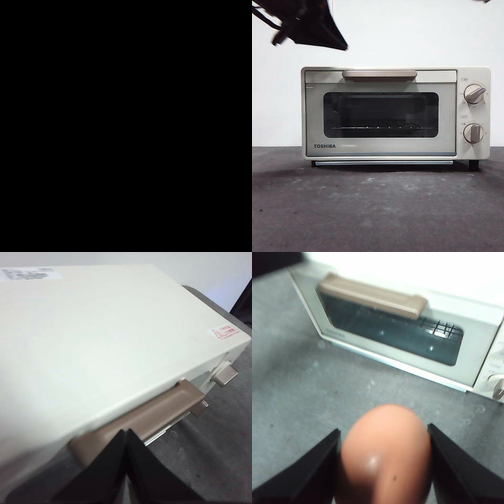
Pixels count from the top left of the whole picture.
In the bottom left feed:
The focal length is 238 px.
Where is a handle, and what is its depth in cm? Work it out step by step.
Position in the image: (148, 417)
Opposite edges: (131, 411), (146, 440)
Apparent size = √((146 - 131)² + (440 - 411)²) = 33 px
Actual size ≈ 2.6 cm
Distance from the camera = focal length · actual size / apparent size = 238 · 2.6 / 33 = 18.8 cm
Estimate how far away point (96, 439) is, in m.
0.167
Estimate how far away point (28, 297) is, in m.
0.237
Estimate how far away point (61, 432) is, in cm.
15.2
